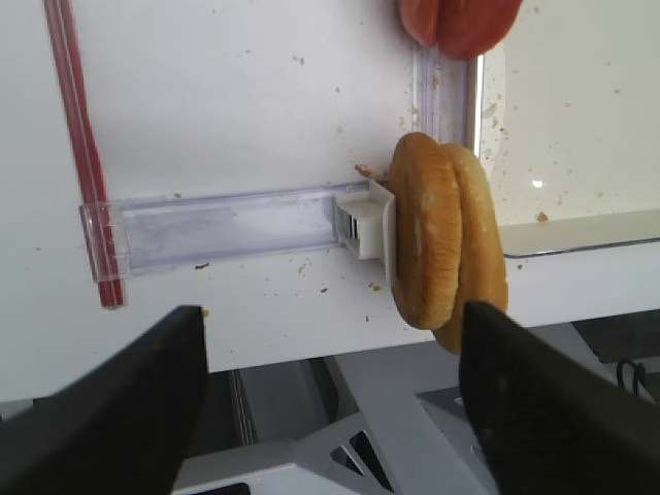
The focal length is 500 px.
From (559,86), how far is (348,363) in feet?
1.347

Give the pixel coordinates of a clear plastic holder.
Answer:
(232, 218)

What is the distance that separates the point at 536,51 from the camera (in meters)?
0.265

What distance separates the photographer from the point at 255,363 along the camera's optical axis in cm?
28.6

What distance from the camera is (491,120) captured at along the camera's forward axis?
27.1 centimetres

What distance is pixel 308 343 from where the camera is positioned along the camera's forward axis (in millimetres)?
289

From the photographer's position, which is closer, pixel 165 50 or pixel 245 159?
pixel 165 50

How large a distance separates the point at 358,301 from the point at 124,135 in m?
0.150

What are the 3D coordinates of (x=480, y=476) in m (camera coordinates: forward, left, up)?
(0.466, -0.136, -0.231)

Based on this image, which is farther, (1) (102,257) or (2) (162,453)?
(1) (102,257)

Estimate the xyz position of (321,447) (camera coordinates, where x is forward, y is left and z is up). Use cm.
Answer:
(34.3, 0.7, -15.0)

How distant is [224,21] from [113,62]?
0.052m

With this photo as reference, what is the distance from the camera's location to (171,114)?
0.237 meters

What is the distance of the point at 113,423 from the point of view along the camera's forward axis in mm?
74

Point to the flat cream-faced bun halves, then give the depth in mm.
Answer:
(444,242), 185 mm

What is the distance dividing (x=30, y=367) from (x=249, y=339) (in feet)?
0.359

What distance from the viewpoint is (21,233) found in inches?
9.39

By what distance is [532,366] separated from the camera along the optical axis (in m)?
0.086

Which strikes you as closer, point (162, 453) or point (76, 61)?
point (162, 453)
